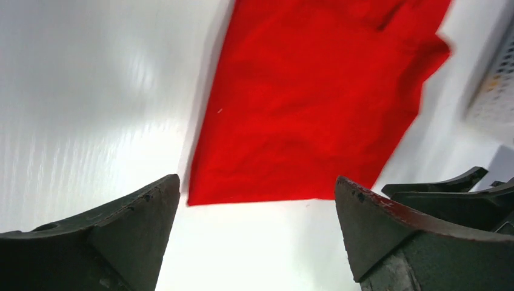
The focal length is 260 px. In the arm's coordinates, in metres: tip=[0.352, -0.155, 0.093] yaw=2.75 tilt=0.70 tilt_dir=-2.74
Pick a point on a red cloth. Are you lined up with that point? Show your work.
Red cloth: pixel (329, 62)
Going straight down, the gripper lands at: (204, 137)
Offset right in the image ~ 0.130 m
Offset up in the image ~ 0.054 m
Image right, in the arm's axes = (cos(yaw), sin(yaw)) = (cos(2.75), sin(2.75)) = (-0.924, 0.382)
Image up, in the arm's axes = (-sin(yaw), cos(yaw)) = (-0.382, -0.924)
Move = offset right * image right + offset up * image up = 0.130 * (-0.924, 0.382) + 0.054 * (-0.382, -0.924) = (-0.141, 0.000) m
New position = tip + move = (0.352, -0.155) + (-0.141, 0.000) = (0.211, -0.155) m
Length of the move = sqrt((-0.141)**2 + 0.000**2) = 0.141 m
Lined up (within 0.02 m)? 0.141 >= 0.02, so no
